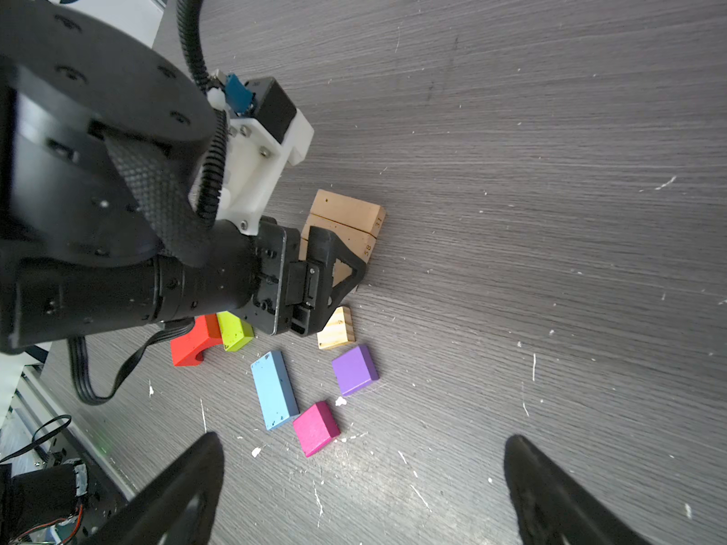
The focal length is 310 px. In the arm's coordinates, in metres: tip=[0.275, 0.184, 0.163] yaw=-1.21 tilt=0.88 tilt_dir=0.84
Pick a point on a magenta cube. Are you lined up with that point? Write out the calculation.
Magenta cube: at (316, 428)
Where the gripper would land if lowered straight down: (463, 401)
Error right in the image ≈ -0.116 m
Error up in the image ≈ -0.021 m
Image right, in the arm's axes = (cos(yaw), sin(yaw)) = (cos(-1.21), sin(-1.21)) = (0.353, -0.936)
Image up, in the arm's axes = (-sin(yaw), cos(yaw)) = (0.936, 0.353)
Move = error right · image right + error up · image up = -0.116 · (0.353, -0.936) + (-0.021) · (0.936, 0.353) = (-0.061, 0.101) m
Goal = tip + move = (0.275, 0.184) + (-0.061, 0.101) = (0.214, 0.285) m
Length of the move = √((-0.061)² + 0.101²) = 0.118 m
Lined up (within 0.02 m)? 0.118 ≥ 0.02, so no
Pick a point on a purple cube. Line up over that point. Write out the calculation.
Purple cube: at (356, 373)
Where the gripper would land if lowered straight down: (463, 401)
Error right in the image ≈ -0.078 m
Error up in the image ≈ 0.019 m
Image right, in the arm's axes = (cos(yaw), sin(yaw)) = (cos(-1.21), sin(-1.21)) = (0.353, -0.936)
Image up, in the arm's axes = (-sin(yaw), cos(yaw)) = (0.936, 0.353)
Move = error right · image right + error up · image up = -0.078 · (0.353, -0.936) + 0.019 · (0.936, 0.353) = (-0.010, 0.080) m
Goal = tip + move = (0.275, 0.184) + (-0.010, 0.080) = (0.265, 0.264) m
Length of the move = √((-0.010)² + 0.080²) = 0.081 m
Already lined up (within 0.02 m)? 0.081 ≥ 0.02, so no
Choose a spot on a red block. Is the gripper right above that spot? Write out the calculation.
Red block: at (189, 345)
Where the gripper would land if lowered straight down: (463, 401)
Error right in the image ≈ -0.273 m
Error up in the image ≈ 0.046 m
Image right, in the arm's axes = (cos(yaw), sin(yaw)) = (cos(-1.21), sin(-1.21)) = (0.353, -0.936)
Image up, in the arm's axes = (-sin(yaw), cos(yaw)) = (0.936, 0.353)
Move = error right · image right + error up · image up = -0.273 · (0.353, -0.936) + 0.046 · (0.936, 0.353) = (-0.053, 0.272) m
Goal = tip + move = (0.275, 0.184) + (-0.053, 0.272) = (0.222, 0.456) m
Length of the move = √((-0.053)² + 0.272²) = 0.277 m
Lined up (within 0.02 m)? 0.277 ≥ 0.02, so no
